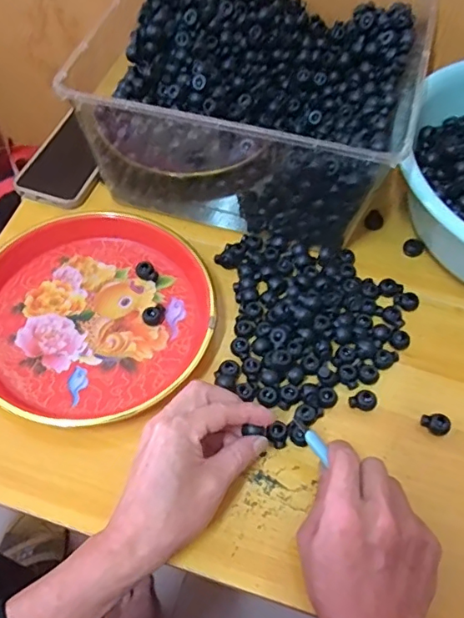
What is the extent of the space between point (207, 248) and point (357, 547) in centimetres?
30.5

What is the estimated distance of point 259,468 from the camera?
425mm

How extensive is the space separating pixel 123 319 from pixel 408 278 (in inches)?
10.70

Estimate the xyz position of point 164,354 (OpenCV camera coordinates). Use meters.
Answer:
(-0.060, 0.040, 0.473)

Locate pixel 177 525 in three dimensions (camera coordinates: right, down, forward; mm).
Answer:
(-36, 142, 344)

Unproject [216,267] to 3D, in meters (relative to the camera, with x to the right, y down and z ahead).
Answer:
(-0.016, -0.040, 0.521)

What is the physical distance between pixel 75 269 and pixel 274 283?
0.634ft

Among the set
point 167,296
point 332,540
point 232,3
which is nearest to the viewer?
point 332,540

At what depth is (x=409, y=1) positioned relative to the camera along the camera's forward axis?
55.6cm

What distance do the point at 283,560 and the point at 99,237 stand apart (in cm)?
33.8

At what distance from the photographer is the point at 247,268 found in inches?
20.23

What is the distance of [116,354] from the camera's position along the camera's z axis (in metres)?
0.471

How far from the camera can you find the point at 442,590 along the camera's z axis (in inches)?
15.25

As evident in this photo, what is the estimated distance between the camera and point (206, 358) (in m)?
0.478

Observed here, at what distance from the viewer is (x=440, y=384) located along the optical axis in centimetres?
46.9

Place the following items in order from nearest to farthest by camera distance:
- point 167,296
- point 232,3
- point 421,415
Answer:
point 421,415 < point 167,296 < point 232,3

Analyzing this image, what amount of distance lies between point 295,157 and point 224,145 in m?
0.062

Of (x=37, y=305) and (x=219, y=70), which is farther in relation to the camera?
(x=219, y=70)

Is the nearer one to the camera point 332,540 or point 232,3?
point 332,540

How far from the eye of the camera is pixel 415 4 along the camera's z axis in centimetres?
55.4

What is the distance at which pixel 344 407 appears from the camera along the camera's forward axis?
1.510ft

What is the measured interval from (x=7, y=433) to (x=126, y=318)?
0.469 ft

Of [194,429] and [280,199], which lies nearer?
[194,429]
